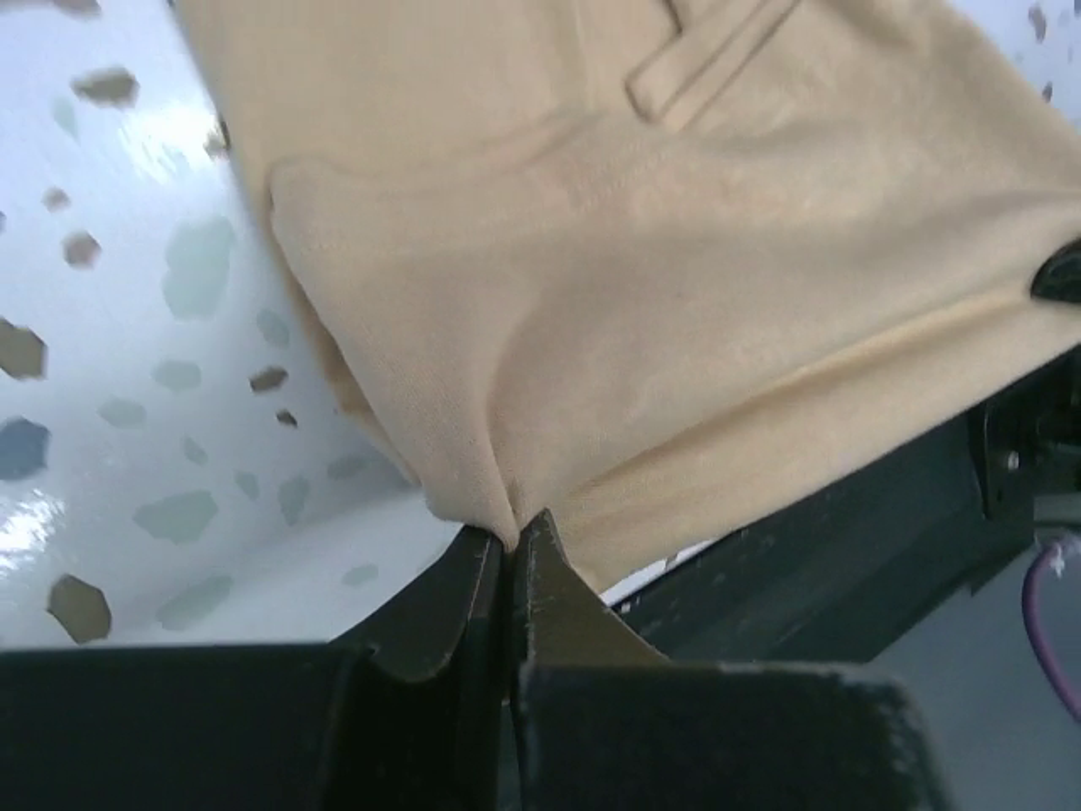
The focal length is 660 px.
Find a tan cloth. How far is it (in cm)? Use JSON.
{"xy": [659, 325], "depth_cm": 17.3}
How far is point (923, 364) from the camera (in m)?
0.19
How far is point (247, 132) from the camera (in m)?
0.17
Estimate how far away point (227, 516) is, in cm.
18.6
